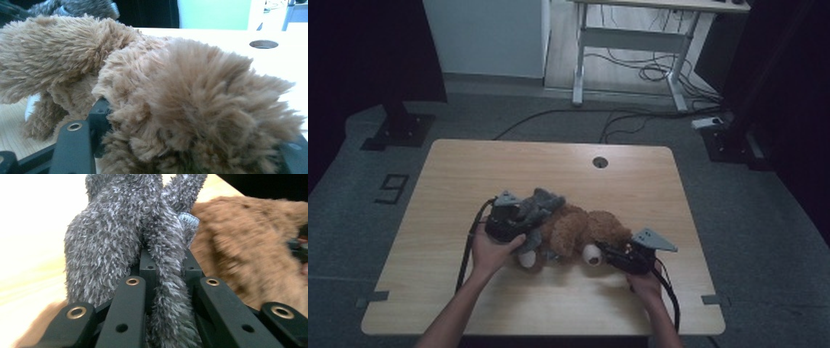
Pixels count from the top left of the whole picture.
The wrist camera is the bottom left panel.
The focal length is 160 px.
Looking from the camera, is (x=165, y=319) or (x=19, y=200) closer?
(x=165, y=319)

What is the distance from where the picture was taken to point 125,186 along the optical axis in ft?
0.358

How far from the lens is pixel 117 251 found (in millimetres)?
96

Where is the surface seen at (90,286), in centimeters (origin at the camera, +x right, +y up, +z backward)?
(-3.7, -1.5, -9.3)

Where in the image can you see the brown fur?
(250,242)

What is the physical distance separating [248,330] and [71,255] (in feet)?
0.330

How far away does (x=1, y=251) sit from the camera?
0.195 meters

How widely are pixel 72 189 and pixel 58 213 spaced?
6.7 centimetres

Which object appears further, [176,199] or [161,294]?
[176,199]

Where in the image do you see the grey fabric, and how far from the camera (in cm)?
(120, 242), 9.7 cm

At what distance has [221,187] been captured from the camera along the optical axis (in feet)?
1.418

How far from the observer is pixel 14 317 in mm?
162

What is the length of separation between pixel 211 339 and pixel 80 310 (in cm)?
5.3

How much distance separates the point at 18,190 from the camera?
0.256m

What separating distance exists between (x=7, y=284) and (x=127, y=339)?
0.206 metres

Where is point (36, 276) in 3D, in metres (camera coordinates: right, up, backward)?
(-0.142, -0.019, -0.189)

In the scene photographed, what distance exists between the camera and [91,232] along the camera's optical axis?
0.325ft

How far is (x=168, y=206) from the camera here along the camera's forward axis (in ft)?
0.338

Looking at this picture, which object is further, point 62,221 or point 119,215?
point 62,221
